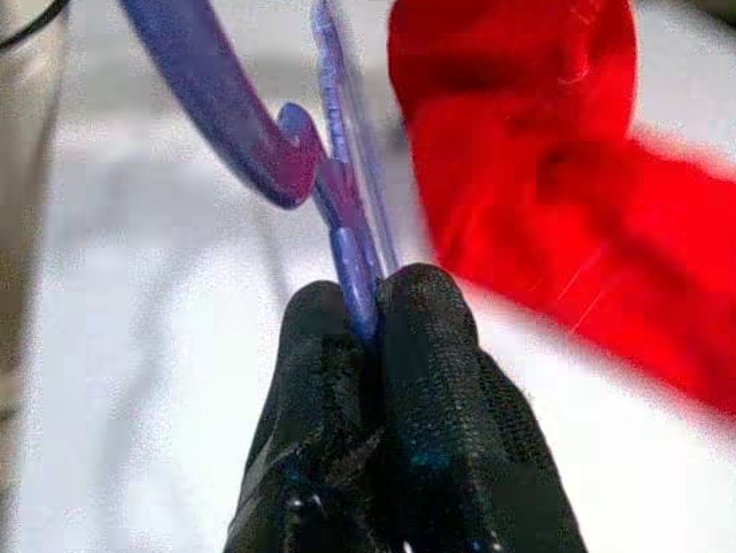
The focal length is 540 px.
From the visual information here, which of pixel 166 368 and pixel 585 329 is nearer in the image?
pixel 166 368

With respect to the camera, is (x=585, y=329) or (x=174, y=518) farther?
(x=585, y=329)

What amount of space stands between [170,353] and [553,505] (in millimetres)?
161

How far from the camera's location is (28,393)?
0.164m

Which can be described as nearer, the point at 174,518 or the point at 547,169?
the point at 174,518

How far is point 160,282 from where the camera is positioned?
209mm

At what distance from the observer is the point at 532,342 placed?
0.859ft

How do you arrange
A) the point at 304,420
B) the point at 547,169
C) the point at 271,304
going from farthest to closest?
the point at 547,169 > the point at 271,304 > the point at 304,420

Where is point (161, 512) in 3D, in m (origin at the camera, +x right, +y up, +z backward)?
(-0.061, -0.070, -0.159)

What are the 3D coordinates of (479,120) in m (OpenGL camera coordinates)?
(0.064, 0.090, -0.314)

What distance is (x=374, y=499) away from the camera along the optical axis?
6.3 cm

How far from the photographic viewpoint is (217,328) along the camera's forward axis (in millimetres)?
207

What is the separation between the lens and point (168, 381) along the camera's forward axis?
0.185 meters

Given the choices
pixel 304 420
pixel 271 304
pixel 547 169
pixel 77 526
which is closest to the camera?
pixel 304 420

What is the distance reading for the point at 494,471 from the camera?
2.26 inches

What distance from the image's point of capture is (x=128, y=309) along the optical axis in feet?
0.643

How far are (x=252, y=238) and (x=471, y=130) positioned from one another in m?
0.146

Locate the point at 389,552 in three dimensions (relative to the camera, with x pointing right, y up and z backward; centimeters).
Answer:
(0.2, -3.2, -6.3)

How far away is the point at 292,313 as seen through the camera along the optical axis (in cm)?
8.3

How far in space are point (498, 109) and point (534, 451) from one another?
0.286 m

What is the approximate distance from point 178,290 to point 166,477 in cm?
7.3

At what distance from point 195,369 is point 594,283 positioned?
19.5 cm

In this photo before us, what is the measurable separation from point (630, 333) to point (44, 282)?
10.02 inches
